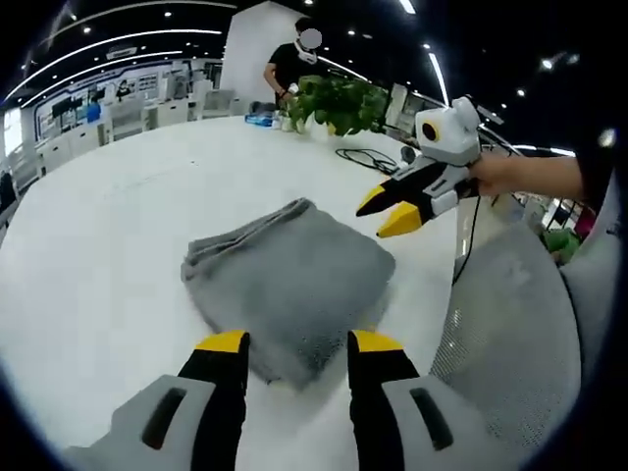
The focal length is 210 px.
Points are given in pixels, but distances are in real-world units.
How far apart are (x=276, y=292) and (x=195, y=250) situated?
0.088m

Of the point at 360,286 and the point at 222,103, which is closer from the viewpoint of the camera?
the point at 360,286

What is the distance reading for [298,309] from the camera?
0.161m

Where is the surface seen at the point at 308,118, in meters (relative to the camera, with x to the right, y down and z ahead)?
(-0.002, -0.487, 0.746)

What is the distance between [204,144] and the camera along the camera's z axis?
53.8cm

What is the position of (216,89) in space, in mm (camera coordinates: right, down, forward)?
(-1213, -1941, 2007)

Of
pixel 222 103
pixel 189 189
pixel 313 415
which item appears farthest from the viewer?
pixel 222 103

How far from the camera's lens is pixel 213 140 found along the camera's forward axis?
22.73 inches

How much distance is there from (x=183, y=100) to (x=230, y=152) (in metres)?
2.389

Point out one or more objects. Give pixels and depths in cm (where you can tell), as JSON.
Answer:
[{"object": "person", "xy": [287, 69], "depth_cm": 125.2}, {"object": "black cable", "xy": [368, 157]}, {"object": "grey towel", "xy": [285, 280], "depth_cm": 18.0}, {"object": "grey mesh chair", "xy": [510, 324]}, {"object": "white table", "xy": [88, 255]}, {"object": "green plant", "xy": [339, 101], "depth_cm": 61.9}]

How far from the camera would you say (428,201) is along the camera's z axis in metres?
0.184

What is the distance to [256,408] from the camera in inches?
4.70

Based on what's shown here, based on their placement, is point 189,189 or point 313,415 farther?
point 189,189

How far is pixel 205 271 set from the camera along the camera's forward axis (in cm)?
16.7

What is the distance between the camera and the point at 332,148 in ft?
2.358

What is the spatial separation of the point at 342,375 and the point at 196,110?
9.742ft

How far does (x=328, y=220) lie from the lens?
0.257 meters

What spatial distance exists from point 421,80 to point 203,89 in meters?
5.281
